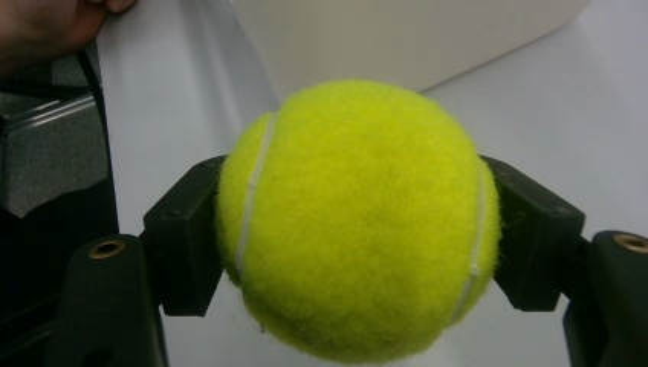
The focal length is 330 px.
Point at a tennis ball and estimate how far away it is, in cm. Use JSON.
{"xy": [358, 217], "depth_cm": 6.2}
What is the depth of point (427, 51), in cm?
19.7
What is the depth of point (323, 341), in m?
0.06
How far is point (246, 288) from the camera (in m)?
0.07
